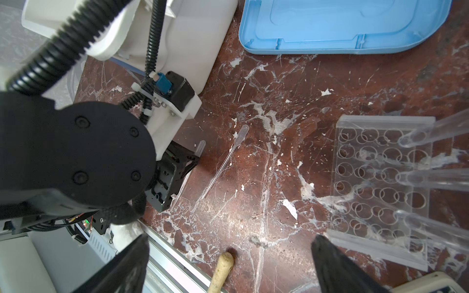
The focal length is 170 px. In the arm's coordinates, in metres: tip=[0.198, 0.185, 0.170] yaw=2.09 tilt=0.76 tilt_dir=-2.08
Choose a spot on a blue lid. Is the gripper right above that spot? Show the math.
Blue lid: at (284, 26)
Going straight down, the gripper lands at: (276, 202)
Error right in the picture ≈ 0.027 m
Error up in the picture ≈ 0.251 m
Picture right, in the arm's axes = (cos(yaw), sin(yaw)) = (cos(2.09), sin(2.09)) = (-0.496, 0.868)
Picture up, in the arm's axes = (-sin(yaw), cos(yaw)) = (-0.868, -0.496)
Move = error right · picture right + error up · picture up = 0.027 · (-0.496, 0.868) + 0.251 · (-0.868, -0.496) = (-0.231, -0.101) m
Goal = tip + move = (0.198, 0.185) + (-0.231, -0.101) = (-0.033, 0.084) m
Distance to move = √((-0.231)² + (-0.101)²) = 0.252 m
Lined up (within 0.02 m)? 0.252 ≥ 0.02, so no
